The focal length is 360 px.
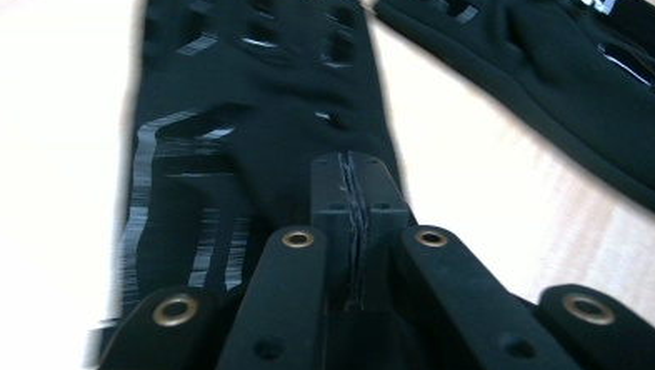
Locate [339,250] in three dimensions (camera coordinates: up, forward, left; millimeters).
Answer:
(-16, 86, -3)

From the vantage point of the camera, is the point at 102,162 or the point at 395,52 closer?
the point at 102,162

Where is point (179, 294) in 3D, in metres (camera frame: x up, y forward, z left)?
(-0.019, 0.062, 0.026)

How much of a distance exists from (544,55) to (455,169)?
8.2 centimetres

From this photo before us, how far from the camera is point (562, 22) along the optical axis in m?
0.18

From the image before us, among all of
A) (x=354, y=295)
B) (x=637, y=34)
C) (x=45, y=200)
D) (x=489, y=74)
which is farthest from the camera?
(x=637, y=34)

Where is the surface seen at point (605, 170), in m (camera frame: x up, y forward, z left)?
(0.006, 0.153, -0.117)

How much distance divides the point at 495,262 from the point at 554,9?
0.473 feet

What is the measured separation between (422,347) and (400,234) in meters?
0.02

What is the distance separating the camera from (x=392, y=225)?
0.276ft

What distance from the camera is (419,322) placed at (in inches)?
2.66

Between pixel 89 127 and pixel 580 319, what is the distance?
15.6 cm

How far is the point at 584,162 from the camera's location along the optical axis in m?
0.15

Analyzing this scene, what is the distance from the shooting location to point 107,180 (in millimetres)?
124

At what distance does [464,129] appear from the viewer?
0.505 feet

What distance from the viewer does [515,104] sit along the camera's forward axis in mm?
163

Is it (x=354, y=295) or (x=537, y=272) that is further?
(x=537, y=272)

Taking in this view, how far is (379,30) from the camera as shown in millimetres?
174

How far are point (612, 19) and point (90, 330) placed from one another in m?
0.27

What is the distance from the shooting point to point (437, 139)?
0.493 feet

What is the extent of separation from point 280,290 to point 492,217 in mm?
105

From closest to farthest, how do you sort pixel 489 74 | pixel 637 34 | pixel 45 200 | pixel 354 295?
pixel 354 295
pixel 45 200
pixel 489 74
pixel 637 34

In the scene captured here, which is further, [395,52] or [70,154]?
[395,52]
